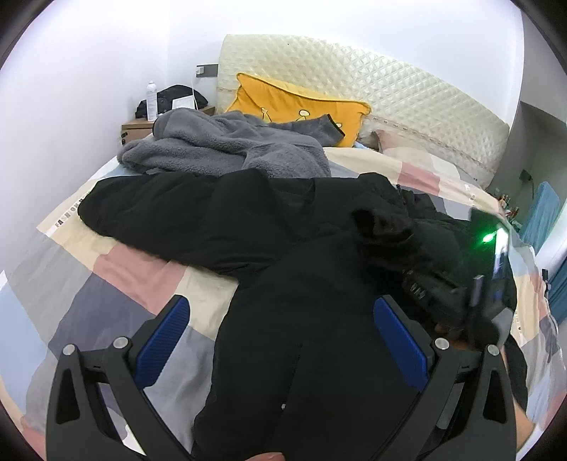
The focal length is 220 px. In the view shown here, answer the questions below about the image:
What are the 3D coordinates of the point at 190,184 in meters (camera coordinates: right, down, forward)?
(-0.156, -0.085, 0.347)

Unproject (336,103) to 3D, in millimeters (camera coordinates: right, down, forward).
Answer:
(246, -576, 817)

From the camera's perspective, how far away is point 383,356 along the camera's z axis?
193 mm

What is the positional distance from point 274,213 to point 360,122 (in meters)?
0.769

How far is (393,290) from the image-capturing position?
26.6 centimetres

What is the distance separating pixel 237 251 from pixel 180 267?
0.091 m

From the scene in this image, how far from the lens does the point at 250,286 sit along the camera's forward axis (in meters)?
0.279

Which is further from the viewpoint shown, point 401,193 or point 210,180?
point 401,193

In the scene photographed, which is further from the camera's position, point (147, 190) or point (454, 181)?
point (454, 181)

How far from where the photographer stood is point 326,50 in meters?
0.756

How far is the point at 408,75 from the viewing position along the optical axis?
725 mm

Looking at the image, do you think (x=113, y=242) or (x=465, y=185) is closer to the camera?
(x=113, y=242)

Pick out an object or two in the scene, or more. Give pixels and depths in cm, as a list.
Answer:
- quilted cream headboard (408, 99): 79.9 cm
- black coat (198, 220): 31.6 cm
- bedside table (136, 128): 86.1 cm
- yellow cushion (301, 106): 84.6 cm
- patchwork bedspread (117, 270): 27.2 cm
- bottle (151, 101): 80.3 cm

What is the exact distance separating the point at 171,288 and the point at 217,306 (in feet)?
0.231

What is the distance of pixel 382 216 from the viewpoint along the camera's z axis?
245 mm

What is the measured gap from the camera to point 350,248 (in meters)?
0.326

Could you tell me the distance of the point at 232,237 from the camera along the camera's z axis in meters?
0.305

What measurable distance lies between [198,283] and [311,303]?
15.3 cm
